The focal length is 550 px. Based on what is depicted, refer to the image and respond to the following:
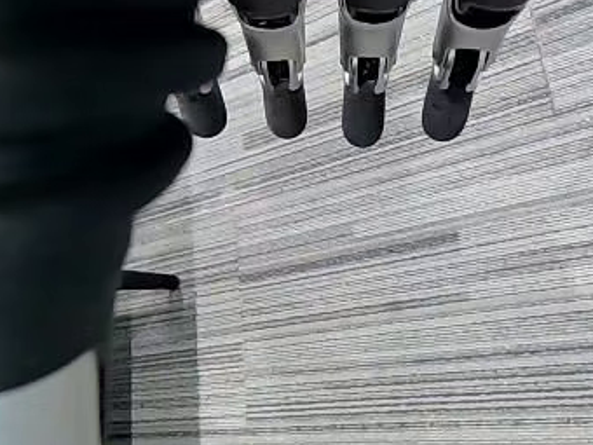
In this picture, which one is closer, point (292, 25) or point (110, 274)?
point (110, 274)

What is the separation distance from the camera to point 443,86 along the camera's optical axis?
0.519 feet

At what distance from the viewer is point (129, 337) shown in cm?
92.2

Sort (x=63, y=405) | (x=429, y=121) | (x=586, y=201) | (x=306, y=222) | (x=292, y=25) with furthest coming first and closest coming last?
(x=306, y=222), (x=586, y=201), (x=429, y=121), (x=292, y=25), (x=63, y=405)

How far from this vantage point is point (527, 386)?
0.562 meters

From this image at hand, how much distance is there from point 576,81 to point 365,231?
28.8 cm

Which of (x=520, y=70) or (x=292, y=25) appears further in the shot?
(x=520, y=70)

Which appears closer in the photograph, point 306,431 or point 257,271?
point 306,431

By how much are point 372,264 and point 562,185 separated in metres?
0.235

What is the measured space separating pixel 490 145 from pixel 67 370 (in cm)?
59.4

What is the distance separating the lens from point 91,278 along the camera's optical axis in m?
0.072

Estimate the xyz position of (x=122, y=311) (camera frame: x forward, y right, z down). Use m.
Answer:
(0.940, -0.288, 0.148)

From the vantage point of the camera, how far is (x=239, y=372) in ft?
2.567

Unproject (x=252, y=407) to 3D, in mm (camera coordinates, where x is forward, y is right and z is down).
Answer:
(766, -60, 254)

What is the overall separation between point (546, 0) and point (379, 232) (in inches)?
12.50

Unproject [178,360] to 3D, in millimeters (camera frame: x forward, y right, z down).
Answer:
(854, -178, 210)

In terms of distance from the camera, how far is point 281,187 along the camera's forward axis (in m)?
0.770

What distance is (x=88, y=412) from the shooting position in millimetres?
81

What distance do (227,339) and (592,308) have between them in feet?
1.578

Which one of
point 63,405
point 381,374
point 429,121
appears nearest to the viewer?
point 63,405

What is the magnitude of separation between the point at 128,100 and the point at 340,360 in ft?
2.167

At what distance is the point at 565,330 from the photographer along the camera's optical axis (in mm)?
545

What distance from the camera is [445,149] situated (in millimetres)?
634
